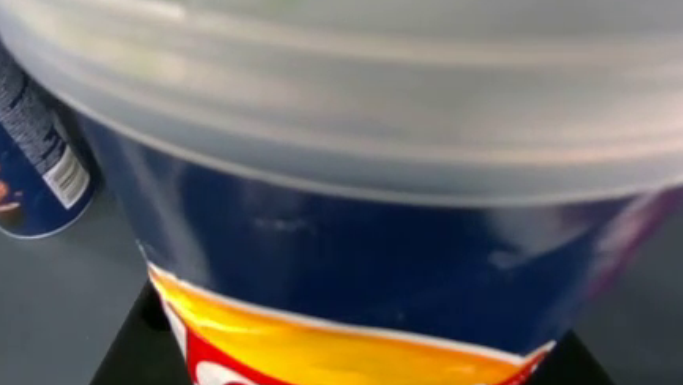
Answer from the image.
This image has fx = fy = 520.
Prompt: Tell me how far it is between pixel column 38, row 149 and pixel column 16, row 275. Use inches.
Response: 3.3

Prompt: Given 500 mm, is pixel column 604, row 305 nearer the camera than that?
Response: yes

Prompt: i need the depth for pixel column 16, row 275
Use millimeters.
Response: 268

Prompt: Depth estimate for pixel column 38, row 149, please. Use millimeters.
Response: 232

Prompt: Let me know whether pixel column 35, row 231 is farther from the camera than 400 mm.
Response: no

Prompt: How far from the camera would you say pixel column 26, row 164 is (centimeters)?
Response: 23.1

